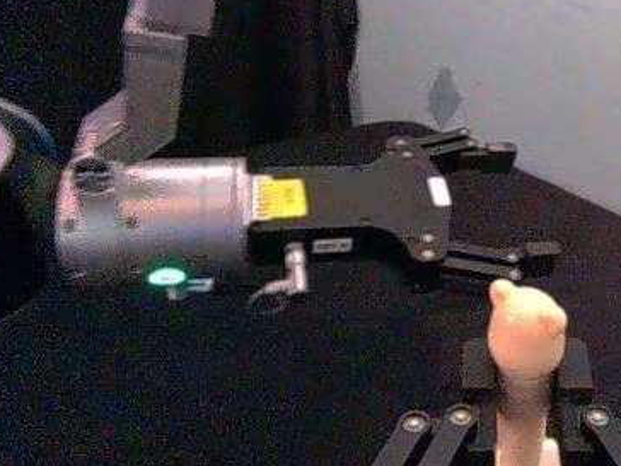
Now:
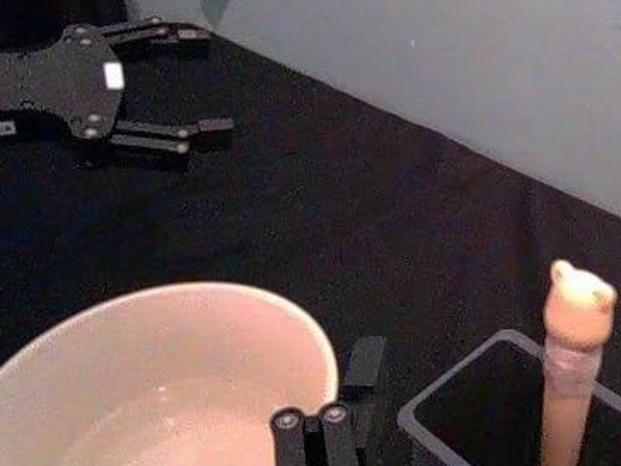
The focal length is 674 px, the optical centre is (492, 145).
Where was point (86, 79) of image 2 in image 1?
[414, 195]
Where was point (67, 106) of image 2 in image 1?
[401, 224]
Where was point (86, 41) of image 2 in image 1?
[407, 154]
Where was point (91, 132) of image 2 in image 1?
[428, 253]
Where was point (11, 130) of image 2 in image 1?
[346, 247]
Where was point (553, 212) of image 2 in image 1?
out of view
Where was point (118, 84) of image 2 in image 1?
[445, 201]
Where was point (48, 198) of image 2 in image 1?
[321, 304]
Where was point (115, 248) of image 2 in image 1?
[396, 366]
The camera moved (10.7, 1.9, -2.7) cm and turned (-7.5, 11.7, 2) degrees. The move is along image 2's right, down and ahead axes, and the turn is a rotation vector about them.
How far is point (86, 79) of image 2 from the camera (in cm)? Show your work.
Same point in image 1: (414, 195)
Lens distortion: small
Corrected for the turn = (414, 195) rotated by (7.5, -11.7, -2) degrees = (269, 112)
Shift in x = 269 - 86 = 183 px
Pixels from centre = 269 - 492 = -223 px
Depth = (focal length × move right - pixels from centre × move ahead) / shift = (674 × 10.7 - (-223) × (-2.7)) / 183 = (7211.8 - 602.1) / 183 = 6609.7 / 183 = 36.1 cm
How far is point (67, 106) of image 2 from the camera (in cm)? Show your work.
Same point in image 1: (401, 224)
Lens distortion: small
Corrected for the turn = (401, 224) rotated by (7.5, -11.7, -2) degrees = (257, 143)
Shift in x = 257 - 67 = 190 px
Pixels from centre = 257 - 492 = -235 px
Depth = (focal length × move right - pixels from centre × move ahead) / shift = (674 × 10.7 - (-235) × (-2.7)) / 190 = (7211.8 - 634.5) / 190 = 6577.3 / 190 = 34.6 cm
